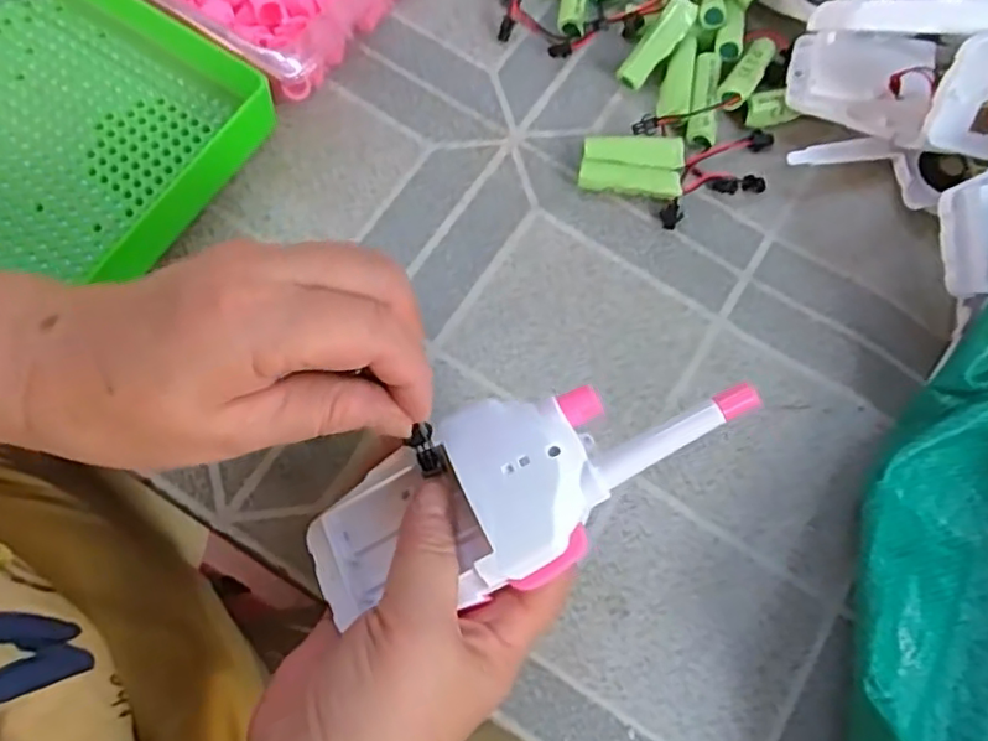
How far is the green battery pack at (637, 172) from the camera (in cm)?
37.5
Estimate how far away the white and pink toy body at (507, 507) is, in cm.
26.6
